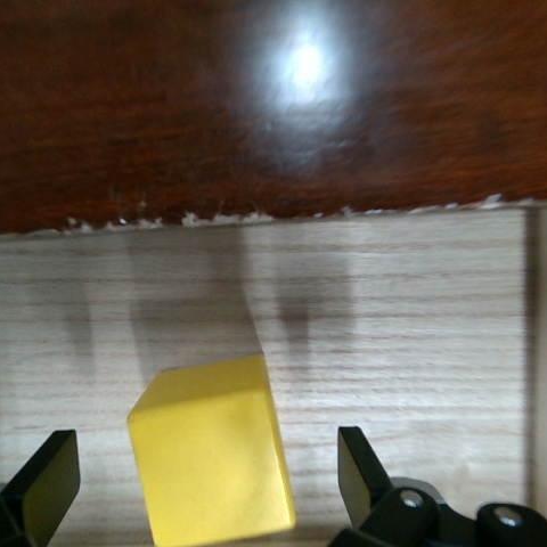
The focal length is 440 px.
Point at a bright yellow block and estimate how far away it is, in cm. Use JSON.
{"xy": [203, 422], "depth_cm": 14.4}
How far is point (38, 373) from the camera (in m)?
0.195
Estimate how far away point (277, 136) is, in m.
0.100
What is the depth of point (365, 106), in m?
0.099
